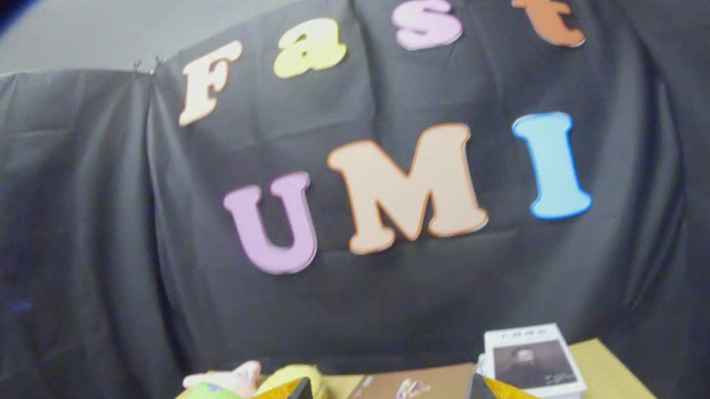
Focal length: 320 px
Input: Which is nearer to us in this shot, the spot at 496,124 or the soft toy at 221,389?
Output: the soft toy at 221,389
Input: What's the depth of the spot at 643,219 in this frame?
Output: about 0.611 m
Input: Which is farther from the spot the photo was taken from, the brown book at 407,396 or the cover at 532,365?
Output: the brown book
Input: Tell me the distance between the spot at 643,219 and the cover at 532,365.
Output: about 0.583 m
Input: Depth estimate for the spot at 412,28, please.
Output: about 0.844 m
